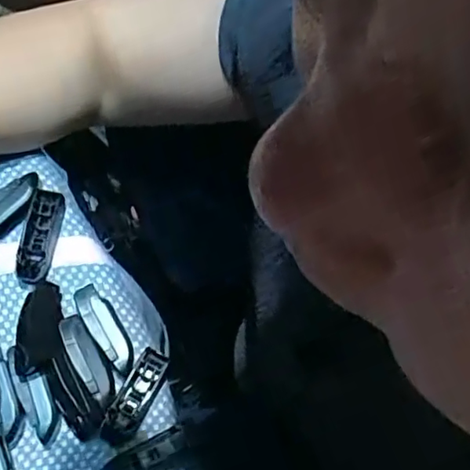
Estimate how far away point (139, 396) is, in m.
0.306
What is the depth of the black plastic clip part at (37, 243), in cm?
33.1
